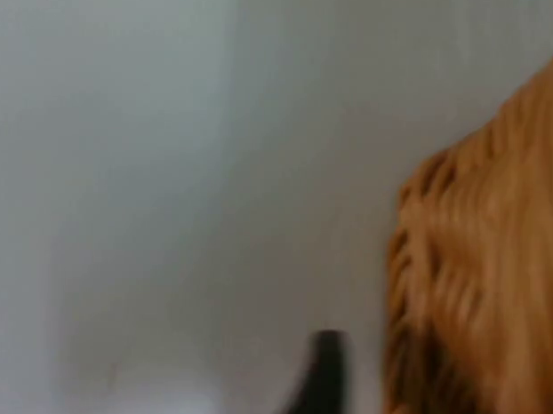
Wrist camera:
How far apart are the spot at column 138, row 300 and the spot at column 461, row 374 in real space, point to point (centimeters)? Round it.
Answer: approx. 8 centimeters
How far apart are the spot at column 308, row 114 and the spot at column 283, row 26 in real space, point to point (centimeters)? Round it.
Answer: approx. 2 centimeters
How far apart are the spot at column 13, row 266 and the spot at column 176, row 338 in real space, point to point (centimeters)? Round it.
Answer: approx. 4 centimeters
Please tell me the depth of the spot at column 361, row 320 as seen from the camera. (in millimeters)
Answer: approx. 151 millimeters
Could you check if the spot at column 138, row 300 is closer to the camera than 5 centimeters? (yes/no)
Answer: no
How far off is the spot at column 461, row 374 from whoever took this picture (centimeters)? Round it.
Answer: approx. 12 centimeters
